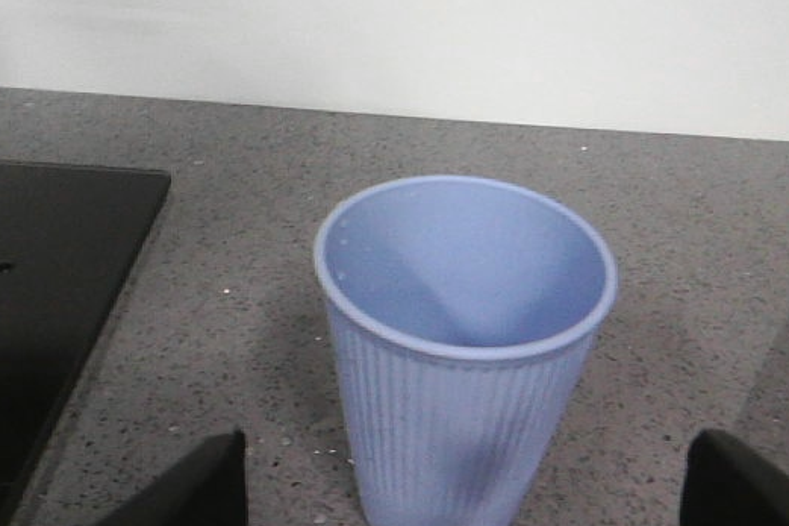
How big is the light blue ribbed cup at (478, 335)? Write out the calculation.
Actual size ≈ 11.1 cm
Endpoints: (448, 176), (513, 516)
Size in pixels = √((513 − 448)² + (516 − 176)²) = 346 px
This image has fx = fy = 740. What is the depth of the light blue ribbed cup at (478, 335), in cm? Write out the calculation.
Distance = focal length × actual size / size in pixels = 740 × 11.1 / 346 = 23.7 cm
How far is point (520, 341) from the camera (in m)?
0.244
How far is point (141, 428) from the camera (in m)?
0.274
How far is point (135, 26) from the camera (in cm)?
45.0
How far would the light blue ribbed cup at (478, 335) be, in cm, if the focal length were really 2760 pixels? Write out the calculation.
Distance = focal length × actual size / size in pixels = 2760 × 11.1 / 346 = 88.5 cm
